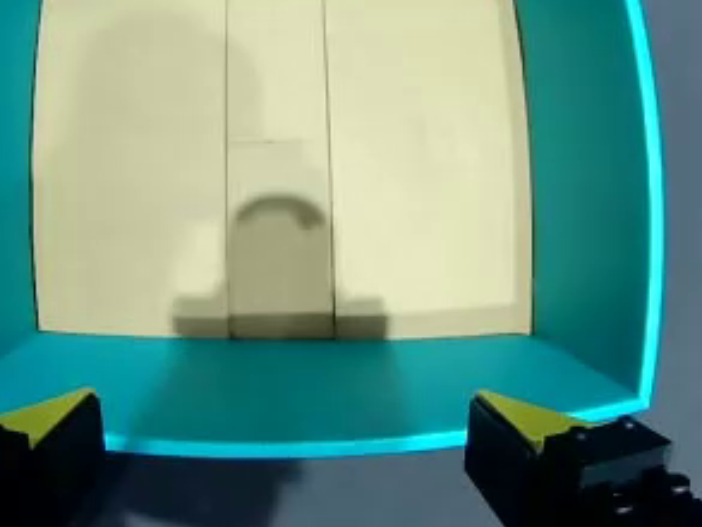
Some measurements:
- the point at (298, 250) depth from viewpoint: 13.0 inches
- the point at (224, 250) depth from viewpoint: 12.7 inches
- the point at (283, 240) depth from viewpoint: 12.9 inches
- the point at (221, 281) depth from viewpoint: 12.8 inches
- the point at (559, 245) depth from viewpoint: 12.3 inches
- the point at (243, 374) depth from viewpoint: 10.8 inches
